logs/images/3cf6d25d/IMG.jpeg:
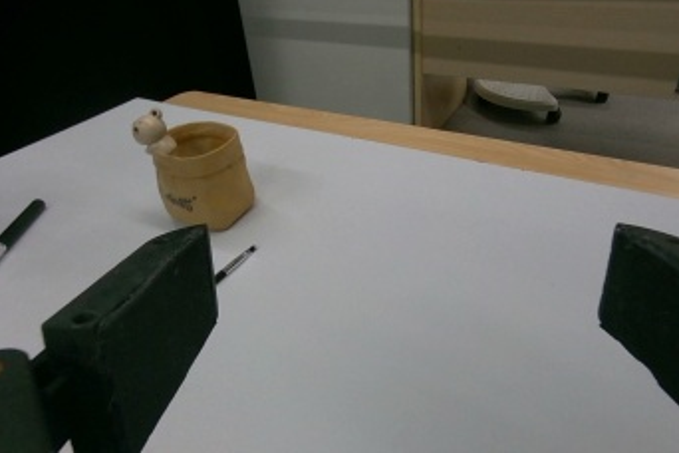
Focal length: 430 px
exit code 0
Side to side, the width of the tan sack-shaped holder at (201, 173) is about 8.0 centimetres.
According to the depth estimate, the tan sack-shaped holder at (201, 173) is 35.4 centimetres from the camera.
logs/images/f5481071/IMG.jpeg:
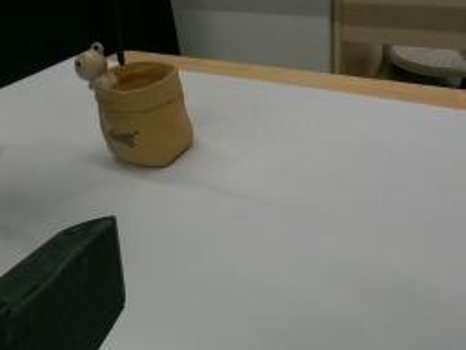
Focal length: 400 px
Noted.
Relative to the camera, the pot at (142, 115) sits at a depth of 33.6 centimetres.
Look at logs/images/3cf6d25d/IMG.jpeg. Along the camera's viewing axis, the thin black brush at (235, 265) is 35.0 centimetres out.
